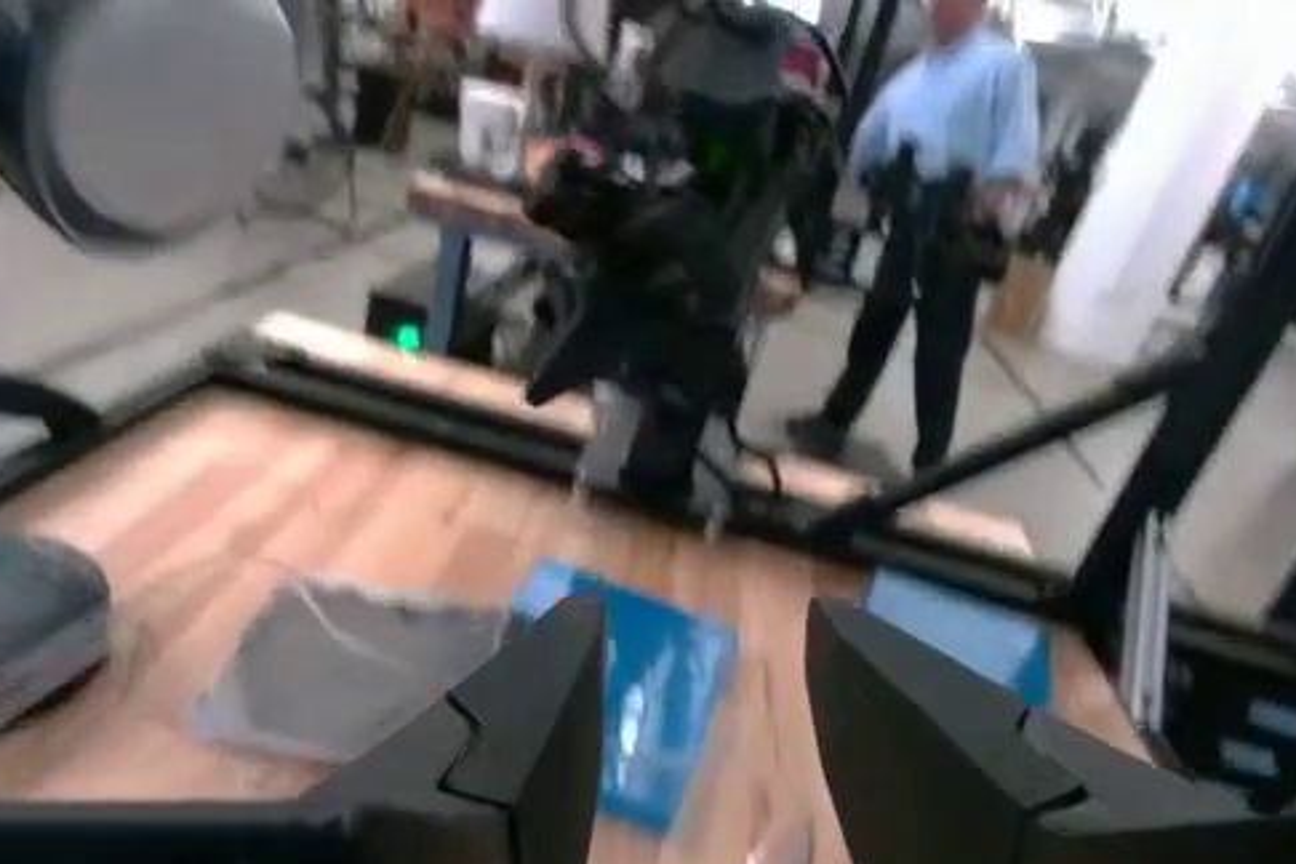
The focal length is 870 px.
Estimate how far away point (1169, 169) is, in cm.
412.9
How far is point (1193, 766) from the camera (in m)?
0.70
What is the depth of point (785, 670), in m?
0.56
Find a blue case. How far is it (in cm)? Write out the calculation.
Location: (993, 638)
Edge pixels: (877, 572), (1050, 672)
Span in the image = sqrt((1050 - 877)^2 + (672 - 572)^2) = 200 px
Physical span ≈ 14.3 cm
Distance = focal length * physical span / span in the image = 870 * 14.3 / 200 = 62.2 cm
